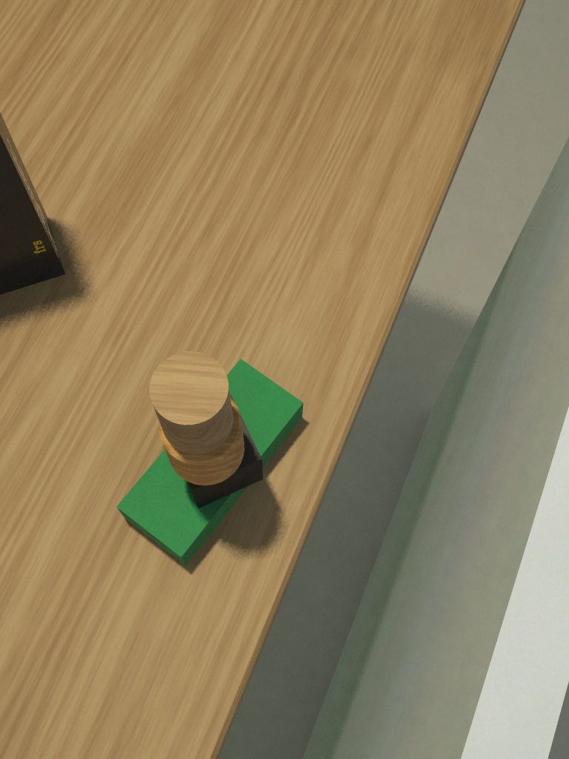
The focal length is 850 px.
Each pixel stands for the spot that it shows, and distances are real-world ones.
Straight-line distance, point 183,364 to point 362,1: 31 cm.
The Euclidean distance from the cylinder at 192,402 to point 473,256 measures 108 cm.
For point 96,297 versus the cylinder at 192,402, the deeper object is point 96,297.
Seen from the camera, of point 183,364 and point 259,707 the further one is point 259,707.
